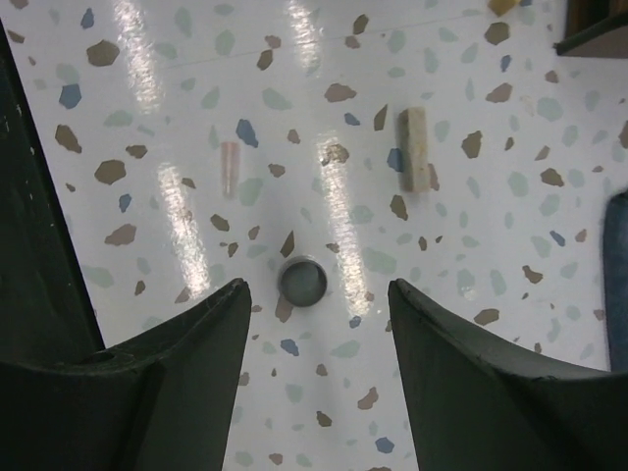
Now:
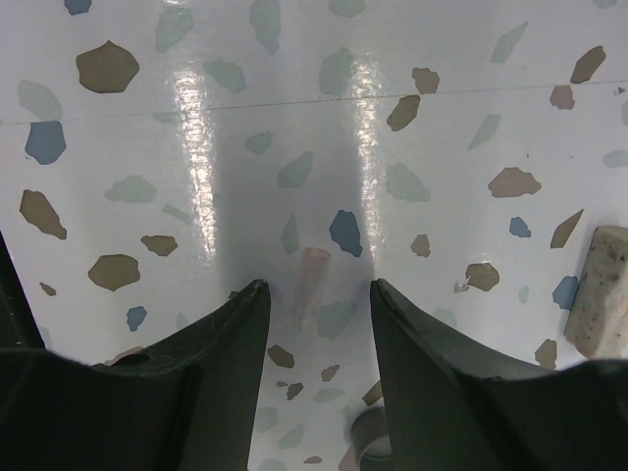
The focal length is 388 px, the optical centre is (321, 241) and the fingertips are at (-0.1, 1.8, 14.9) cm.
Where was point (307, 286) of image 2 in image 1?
[228, 167]
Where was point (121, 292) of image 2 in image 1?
[115, 185]
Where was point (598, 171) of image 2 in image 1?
[386, 80]
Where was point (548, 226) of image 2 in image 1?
[368, 116]
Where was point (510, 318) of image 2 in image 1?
[365, 181]
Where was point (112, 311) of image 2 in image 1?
[110, 199]
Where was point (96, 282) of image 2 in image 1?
[99, 179]
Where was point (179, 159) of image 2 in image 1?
[144, 98]
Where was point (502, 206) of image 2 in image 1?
[336, 107]
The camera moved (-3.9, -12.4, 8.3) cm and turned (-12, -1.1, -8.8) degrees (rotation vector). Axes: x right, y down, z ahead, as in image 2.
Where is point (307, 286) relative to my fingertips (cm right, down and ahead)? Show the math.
Match in image 1: (228, 167)
Lens distortion: small
Without the rotation = (228, 167) rotated by (12, 1.1, 8.8) degrees = (249, 65)
Parallax in y = 65 − 286 = -221 px
Pixels from centre = 65 − 241 = -176 px
Depth = (focal length × move down − pixels from centre × move ahead) / parallax = (388 × (-12.4) − (-176) × 8.3) / (-221) = (-4811.2 − (-1460.8)) / (-221) = -3350.4 / (-221) = 15.2 cm
Right of the camera = (x − centre x) × depth / focal length = (307 − 321) × 15.2 / 388 = -0.5 cm
Down from the camera = (y − centre y) × depth / focal length = (286 − 241) × 15.2 / 388 = 1.8 cm
From the fingertips = (right, down, depth) − fingertips = (-0.5, 1.8, 15.2) − (-0.1, 1.8, 14.9) = (-0.4, 0.0, 0.3) cm
If I closed now, would that point be between the fingertips? yes
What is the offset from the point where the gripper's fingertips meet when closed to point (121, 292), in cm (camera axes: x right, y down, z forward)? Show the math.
Match in image 1: (115, 185)
Lens distortion: small
Without the rotation = (115, 185) rotated by (12, 1.1, 8.8) degrees = (130, 67)
Parallax in y = 67 − 292 = -225 px
Pixels from centre = 67 − 241 = -174 px
Depth = (focal length × move down − pixels from centre × move ahead) / parallax = (388 × (-12.4) − (-174) × 8.3) / (-225) = (-4811.2 − (-1444.2)) / (-225) = -3367 / (-225) = 15.0 cm
Right of the camera = (x − centre x) × depth / focal length = (121 − 321) × 15.0 / 388 = -7.7 cm
Down from the camera = (y − centre y) × depth / focal length = (292 − 241) × 15.0 / 388 = 2.0 cm
From the fingertips = (right, down, depth) − fingertips = (-7.7, 2.0, 15.0) − (-0.1, 1.8, 14.9) = (-7.6, 0.2, 0.1) cm
If I closed now, would that point be between the fingertips? no
